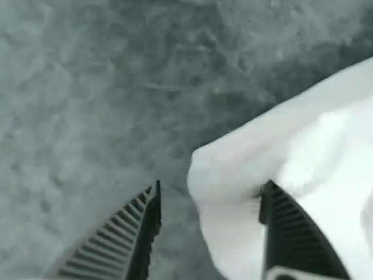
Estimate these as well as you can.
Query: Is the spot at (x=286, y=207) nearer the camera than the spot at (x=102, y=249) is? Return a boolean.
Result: false
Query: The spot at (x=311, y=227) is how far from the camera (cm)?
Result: about 9.7cm
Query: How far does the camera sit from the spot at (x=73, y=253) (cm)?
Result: about 8.6cm
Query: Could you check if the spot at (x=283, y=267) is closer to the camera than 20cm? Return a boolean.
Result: true
